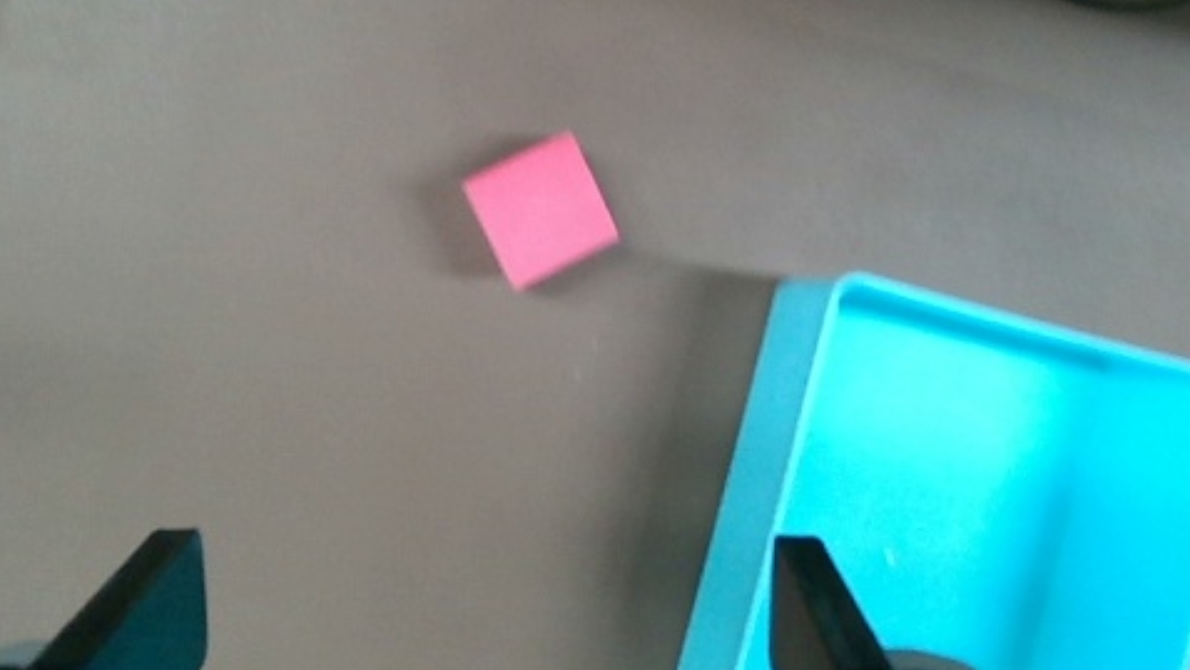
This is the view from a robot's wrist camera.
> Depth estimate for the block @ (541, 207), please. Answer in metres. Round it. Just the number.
0.49
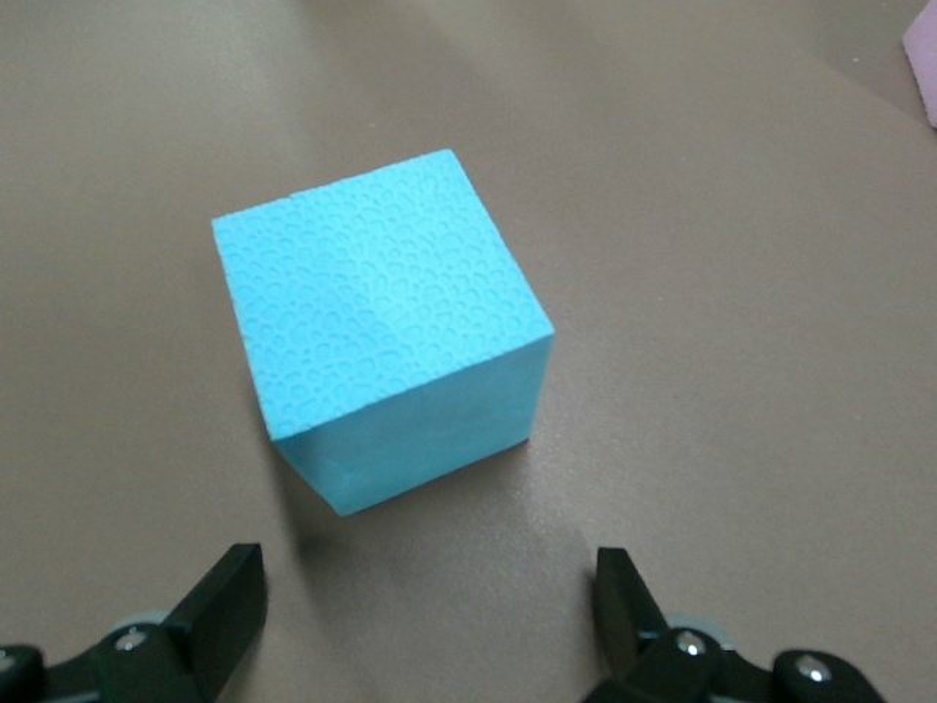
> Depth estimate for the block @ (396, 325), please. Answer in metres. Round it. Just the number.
0.12
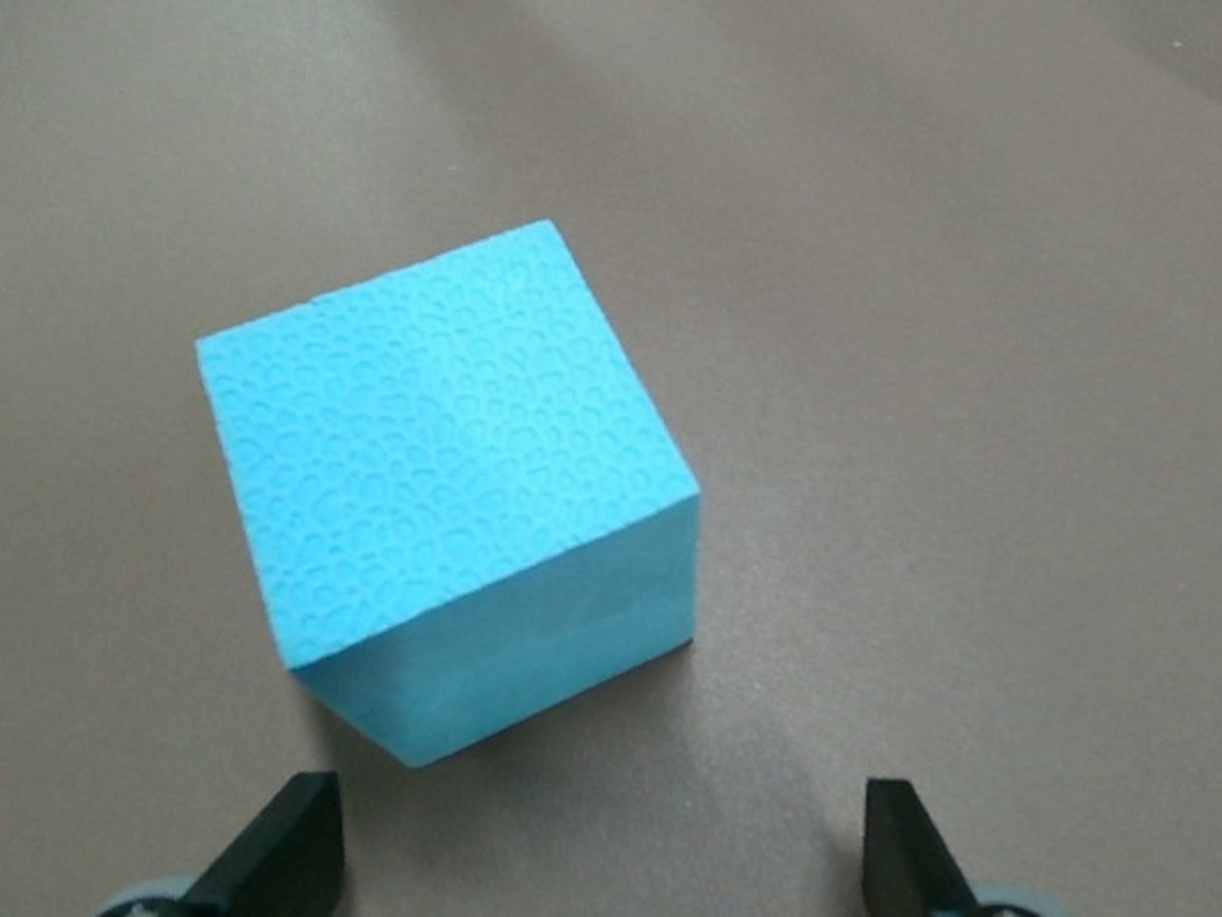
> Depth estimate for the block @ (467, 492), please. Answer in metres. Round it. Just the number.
0.13
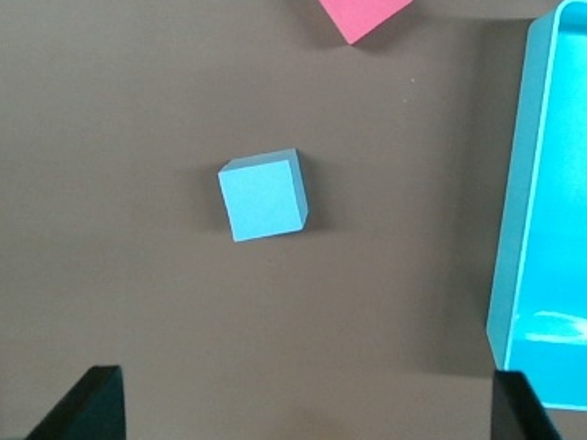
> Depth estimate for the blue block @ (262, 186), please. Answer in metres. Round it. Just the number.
0.50
